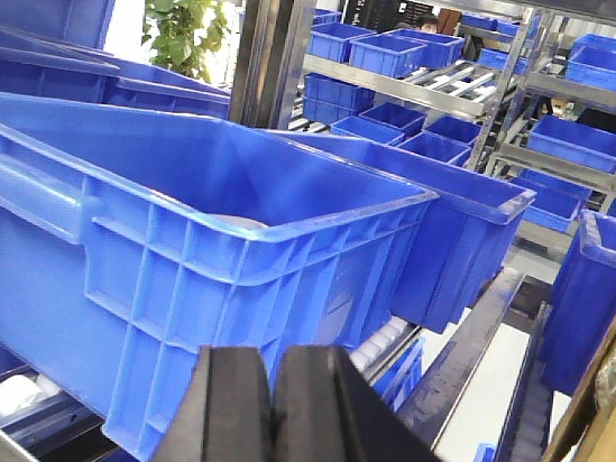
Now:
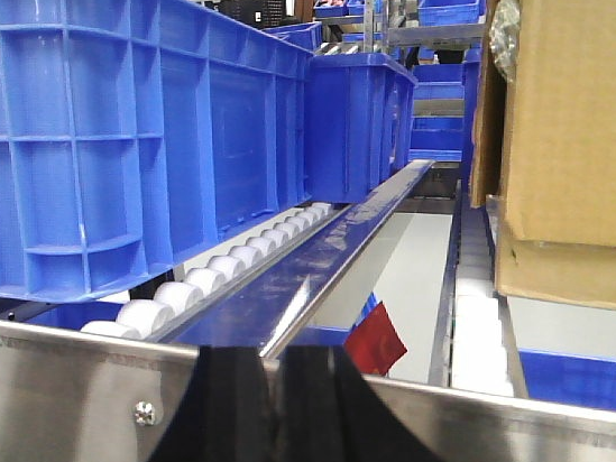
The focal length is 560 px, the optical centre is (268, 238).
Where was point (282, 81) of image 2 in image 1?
[399, 232]
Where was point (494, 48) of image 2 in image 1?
[597, 383]
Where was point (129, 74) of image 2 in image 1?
[271, 300]
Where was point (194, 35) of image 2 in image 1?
[332, 237]
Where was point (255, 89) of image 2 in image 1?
[371, 246]
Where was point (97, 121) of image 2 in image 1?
[233, 337]
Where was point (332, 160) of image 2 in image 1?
[422, 288]
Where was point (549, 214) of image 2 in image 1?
out of view
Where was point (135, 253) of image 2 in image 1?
hidden
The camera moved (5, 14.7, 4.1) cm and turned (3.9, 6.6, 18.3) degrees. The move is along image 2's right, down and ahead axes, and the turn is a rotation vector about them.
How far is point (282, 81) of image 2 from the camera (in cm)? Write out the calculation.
Same point in image 1: (399, 232)
Lens distortion: small
With the camera's turn undone = (399, 232) rotated by (-3.9, -6.6, -18.3) degrees = (331, 239)
Shift in y = 239 - 81 = 158 px
Pixels from centre = 239 - 238 = 1 px
Depth = (focal length * move down - pixels from centre * move ahead) / shift = (560 * 14.7 - 1 * 4.1) / 158 = (8232 - 4.1) / 158 = 8227.9 / 158 = 52.1 cm
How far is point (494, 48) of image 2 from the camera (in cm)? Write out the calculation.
Same point in image 1: (597, 383)
Lens distortion: small
With the camera's turn undone = (597, 383) rotated by (-3.9, -6.6, -18.3) degrees = (552, 317)
Shift in y = 317 - 48 = 269 px
Pixels from centre = 317 - 238 = 79 px
Depth = (focal length * move down - pixels from centre * move ahead) / shift = (560 * 14.7 - 79 * 4.1) / 269 = (8232 - 323.9) / 269 = 7908.1 / 269 = 29.4 cm
